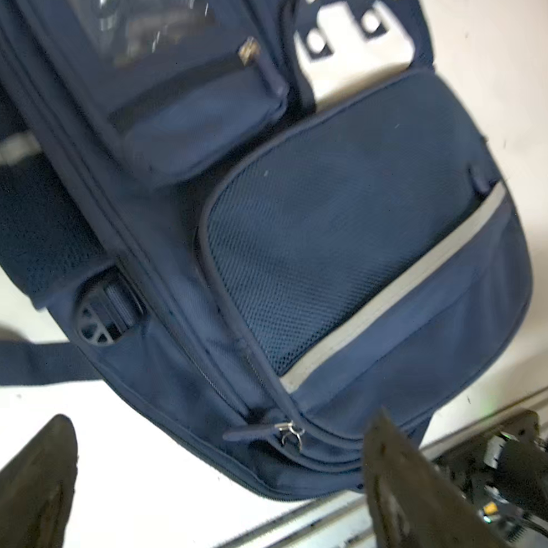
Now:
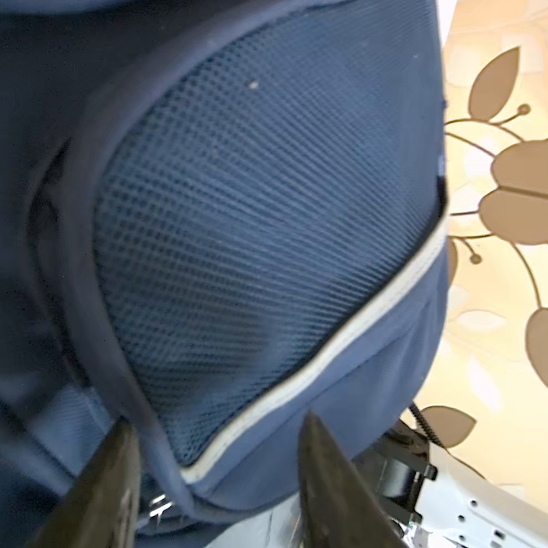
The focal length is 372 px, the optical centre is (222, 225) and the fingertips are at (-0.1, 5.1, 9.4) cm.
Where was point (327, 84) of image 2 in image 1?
[317, 162]
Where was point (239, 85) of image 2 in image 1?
[258, 176]
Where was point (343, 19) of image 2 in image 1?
[321, 128]
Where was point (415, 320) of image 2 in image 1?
[463, 292]
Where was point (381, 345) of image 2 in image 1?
[437, 310]
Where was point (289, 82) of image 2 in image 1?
[288, 167]
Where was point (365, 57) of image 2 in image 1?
[346, 138]
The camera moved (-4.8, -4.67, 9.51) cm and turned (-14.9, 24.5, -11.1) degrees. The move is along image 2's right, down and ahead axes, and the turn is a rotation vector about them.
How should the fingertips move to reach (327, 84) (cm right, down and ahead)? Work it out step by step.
Match in image 1: (317, 162)
Lens distortion: small
With the camera's turn undone = (317, 162) rotated by (14.9, -24.5, 11.1) degrees = (177, 63)
Disparity in x = 177 - 327 = -150 px
Pixels from centre = 177 - 222 = -45 px
Depth = (focal length * move right - pixels from centre * move ahead) / disparity = (372 * (-4.8) - (-45) * 9.51) / (-150) = (-1785.6 - (-427.95)) / (-150) = -1357.65 / (-150) = 9.1 cm
Right of the camera ≈ 2.6 cm
Down from the camera ≈ -3.2 cm
From the fingertips = (right, down, depth) - fingertips = (2.6, -3.2, 9.1) - (-0.1, 5.1, 9.4) = (2.7, -8.3, -0.3) cm
Between the fingers? no
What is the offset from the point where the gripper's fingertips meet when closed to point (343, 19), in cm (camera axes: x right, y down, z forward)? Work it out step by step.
Match in image 1: (321, 128)
Lens distortion: small
With the camera's turn undone = (321, 128) rotated by (14.9, -24.5, 11.1) degrees = (189, 26)
Disparity in x = 189 - 343 = -154 px
Pixels from centre = 189 - 222 = -33 px
Depth = (focal length * move right - pixels from centre * move ahead) / disparity = (372 * (-4.8) - (-33) * 9.51) / (-154) = (-1785.6 - (-313.83)) / (-154) = -1471.77 / (-154) = 9.6 cm
Right of the camera ≈ 3.1 cm
Down from the camera ≈ -5.0 cm
From the fingertips = (right, down, depth) - fingertips = (3.1, -5.0, 9.6) - (-0.1, 5.1, 9.4) = (3.2, -10.1, 0.2) cm
Between the fingers? no
